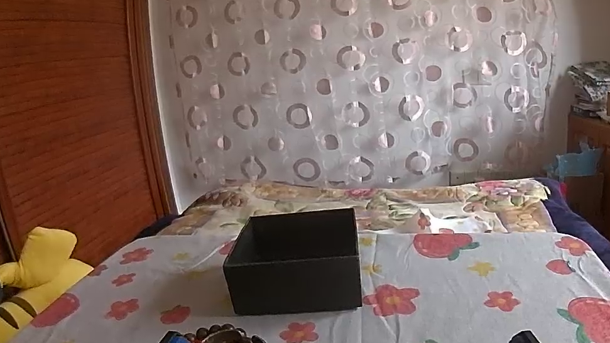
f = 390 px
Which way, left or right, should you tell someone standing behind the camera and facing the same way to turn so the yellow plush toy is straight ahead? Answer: left
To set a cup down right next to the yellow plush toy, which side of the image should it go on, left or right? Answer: left
